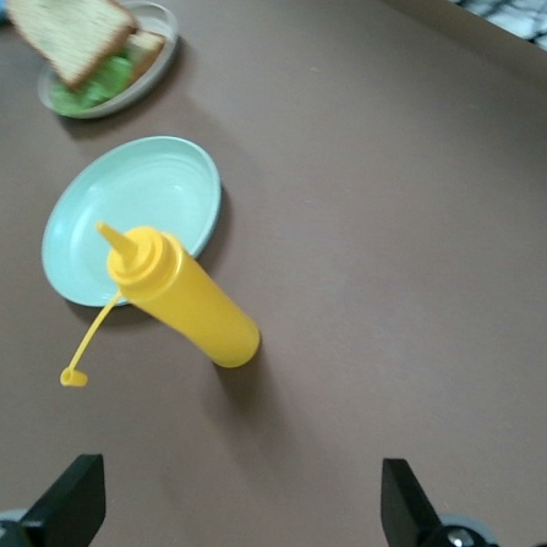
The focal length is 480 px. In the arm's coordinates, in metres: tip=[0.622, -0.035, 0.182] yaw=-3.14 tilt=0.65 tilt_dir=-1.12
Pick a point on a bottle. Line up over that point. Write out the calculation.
Bottle: at (151, 268)
Going straight down, the gripper lands at: (344, 495)
Error right in the picture: about -0.077 m
Error up in the picture: about 0.116 m
Picture right, in the arm's axes = (cos(yaw), sin(yaw)) = (cos(-3.14), sin(-3.14)) = (-1.000, -0.002)
Picture up, in the arm's axes = (-sin(yaw), cos(yaw)) = (0.002, -1.000)
Move = error right * picture right + error up * picture up = -0.077 * (-1.000, -0.002) + 0.116 * (0.002, -1.000) = (0.077, -0.116) m
New position = tip + move = (0.622, -0.035) + (0.077, -0.116) = (0.699, -0.151) m
Length of the move = sqrt(0.077^2 + (-0.116)^2) = 0.139 m
Lined up already (within 0.02 m)? 0.139 >= 0.02, so no
